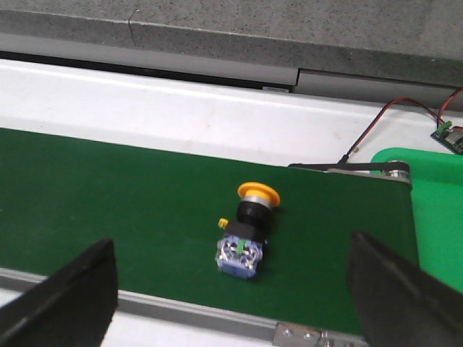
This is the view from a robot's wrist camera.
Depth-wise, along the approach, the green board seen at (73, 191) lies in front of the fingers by 0.211 m.
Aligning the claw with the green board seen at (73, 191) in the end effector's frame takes 0.153 m to the left and 0.073 m down.
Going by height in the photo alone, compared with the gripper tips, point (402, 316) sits lower.
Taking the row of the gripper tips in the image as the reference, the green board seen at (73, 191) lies above it.
